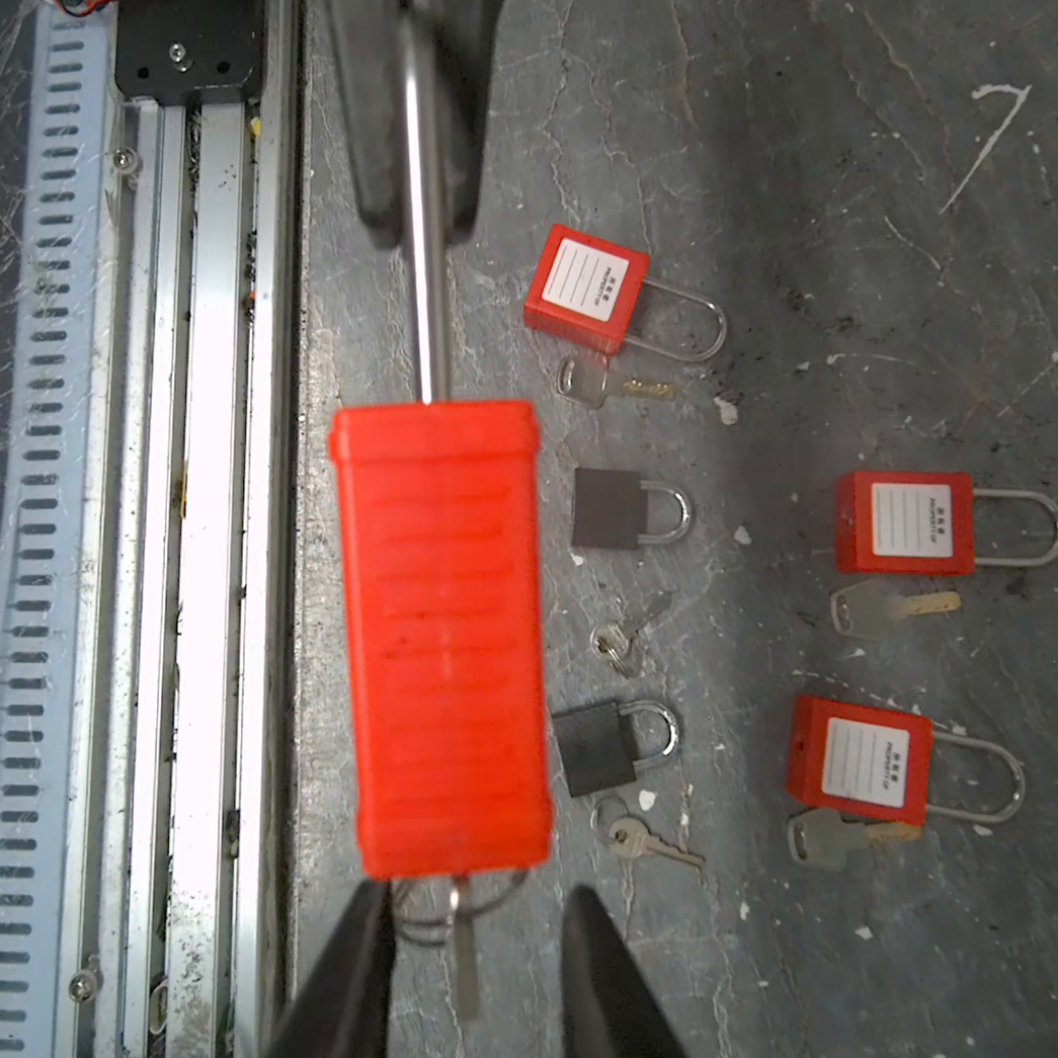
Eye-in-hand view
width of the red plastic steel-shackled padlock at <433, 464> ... 1.9 centimetres
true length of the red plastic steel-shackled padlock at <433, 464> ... 4.5 centimetres
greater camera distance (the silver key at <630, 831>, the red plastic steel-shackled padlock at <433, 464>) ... the silver key
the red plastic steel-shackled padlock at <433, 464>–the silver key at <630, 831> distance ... 26.0 centimetres
